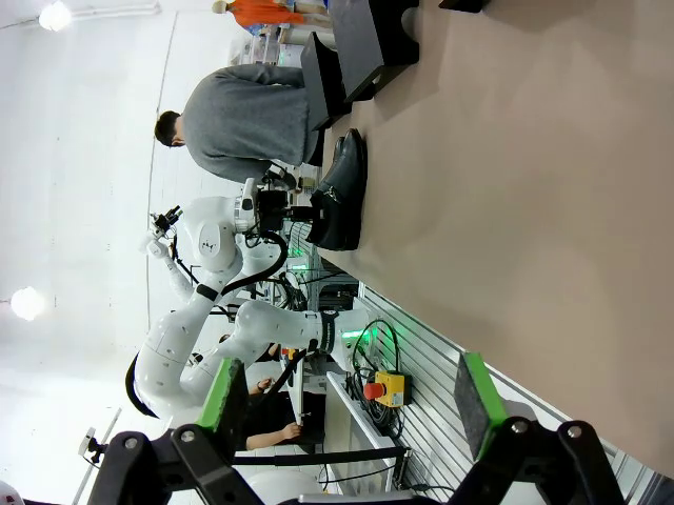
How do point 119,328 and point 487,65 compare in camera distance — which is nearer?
point 487,65

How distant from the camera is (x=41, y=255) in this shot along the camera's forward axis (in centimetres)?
412.2

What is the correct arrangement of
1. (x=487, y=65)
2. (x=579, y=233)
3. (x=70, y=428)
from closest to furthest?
(x=579, y=233) < (x=487, y=65) < (x=70, y=428)

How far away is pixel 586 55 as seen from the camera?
23.5 cm

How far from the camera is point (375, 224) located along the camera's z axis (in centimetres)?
73.2

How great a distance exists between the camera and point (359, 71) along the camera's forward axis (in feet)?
2.06

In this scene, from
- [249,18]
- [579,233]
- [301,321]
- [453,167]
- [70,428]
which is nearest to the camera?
[579,233]

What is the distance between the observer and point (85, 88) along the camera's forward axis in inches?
164.75

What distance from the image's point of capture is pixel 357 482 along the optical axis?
1.00 meters

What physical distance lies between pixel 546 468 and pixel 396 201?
57.8 cm

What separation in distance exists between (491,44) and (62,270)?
216.17 inches

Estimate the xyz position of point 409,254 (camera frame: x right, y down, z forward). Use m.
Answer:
(0.110, -0.010, 0.582)

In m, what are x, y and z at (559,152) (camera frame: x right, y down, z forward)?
(0.191, -0.094, 0.281)

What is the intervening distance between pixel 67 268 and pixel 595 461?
5573 millimetres

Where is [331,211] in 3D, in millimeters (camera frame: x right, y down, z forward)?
(-14, -103, 803)

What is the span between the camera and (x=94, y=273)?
434.9 centimetres

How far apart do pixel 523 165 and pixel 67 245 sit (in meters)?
5.46

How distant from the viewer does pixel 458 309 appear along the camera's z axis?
438mm

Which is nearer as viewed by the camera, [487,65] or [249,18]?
[487,65]

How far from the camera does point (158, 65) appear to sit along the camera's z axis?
14.695 ft

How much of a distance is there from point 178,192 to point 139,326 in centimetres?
185.3

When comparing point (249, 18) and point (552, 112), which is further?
point (249, 18)

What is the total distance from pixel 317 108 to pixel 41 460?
367.6cm
